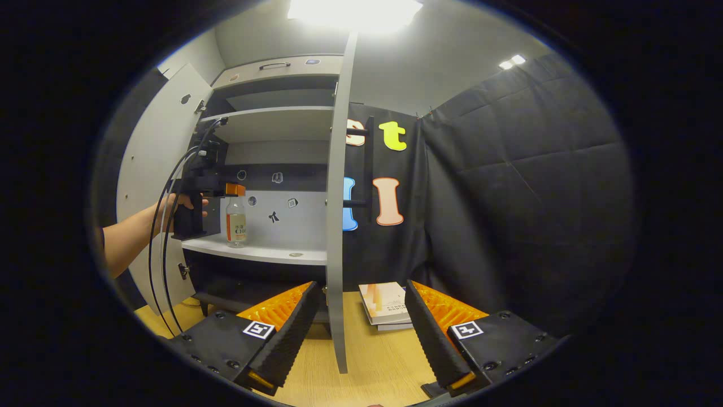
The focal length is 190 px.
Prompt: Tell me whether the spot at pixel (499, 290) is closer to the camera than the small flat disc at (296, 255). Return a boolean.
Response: False

